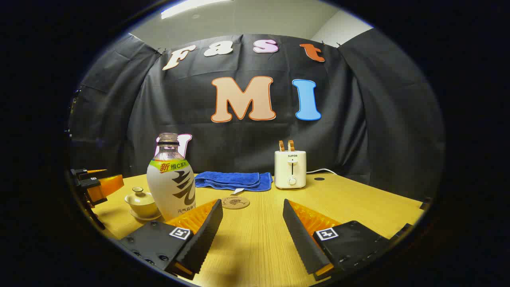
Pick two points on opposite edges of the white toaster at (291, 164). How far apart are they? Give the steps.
True size ~ 11.2 cm
Endpoints: (274, 164), (306, 164)
Size in pixels = 306 - 274 = 32 px
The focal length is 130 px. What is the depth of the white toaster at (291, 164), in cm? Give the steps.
Depth = focal length * true size / size in pixels = 130 * 11.2 / 32 = 45.5 cm
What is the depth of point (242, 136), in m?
0.650
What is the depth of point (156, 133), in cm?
64.4
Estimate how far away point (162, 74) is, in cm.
62.1
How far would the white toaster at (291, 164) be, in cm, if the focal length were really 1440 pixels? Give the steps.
Depth = focal length * true size / size in pixels = 1440 * 11.2 / 32 = 504.0 cm
